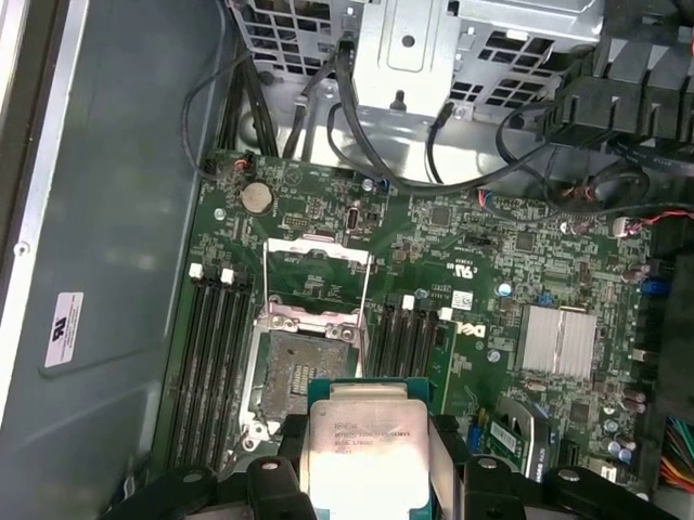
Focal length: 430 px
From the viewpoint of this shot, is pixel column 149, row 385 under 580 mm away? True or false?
true
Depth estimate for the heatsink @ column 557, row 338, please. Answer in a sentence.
As far as I can tell, the heatsink @ column 557, row 338 is 274 mm from the camera.
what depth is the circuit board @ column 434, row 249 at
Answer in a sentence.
The circuit board @ column 434, row 249 appears at a camera distance of 287 mm.
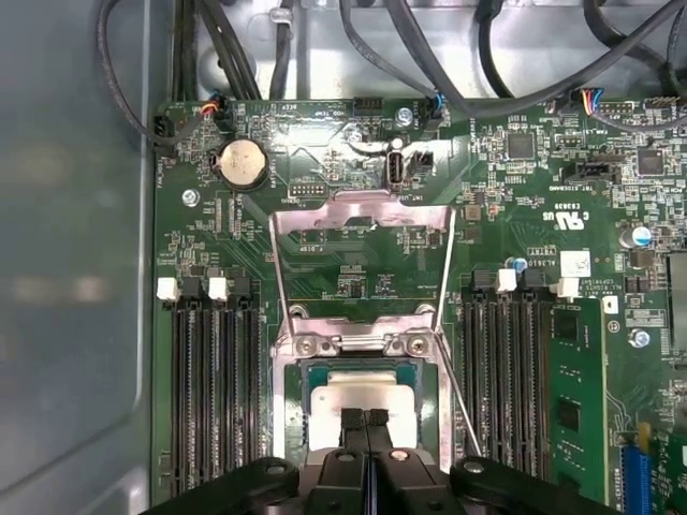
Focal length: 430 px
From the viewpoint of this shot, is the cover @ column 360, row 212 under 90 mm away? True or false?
false
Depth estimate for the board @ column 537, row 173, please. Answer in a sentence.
As far as I can tell, the board @ column 537, row 173 is 188 mm from the camera.
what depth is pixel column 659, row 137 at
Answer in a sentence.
Pixel column 659, row 137 appears at a camera distance of 188 mm.
